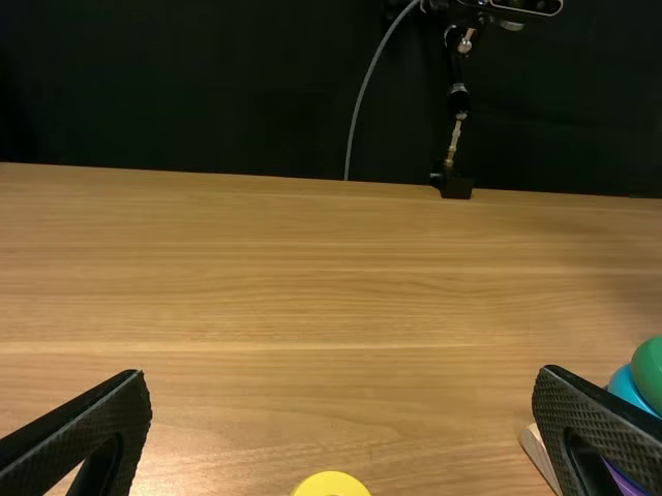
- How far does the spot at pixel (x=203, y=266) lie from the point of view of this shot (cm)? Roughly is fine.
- Approximately 39 centimeters
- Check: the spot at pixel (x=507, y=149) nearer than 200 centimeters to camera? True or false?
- True
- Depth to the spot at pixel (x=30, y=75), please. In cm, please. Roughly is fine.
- Approximately 58 centimeters
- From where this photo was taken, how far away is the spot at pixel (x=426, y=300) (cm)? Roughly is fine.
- Approximately 38 centimeters
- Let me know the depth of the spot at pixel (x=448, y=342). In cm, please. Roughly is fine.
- Approximately 33 centimeters
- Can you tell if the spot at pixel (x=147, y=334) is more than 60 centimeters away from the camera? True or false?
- False
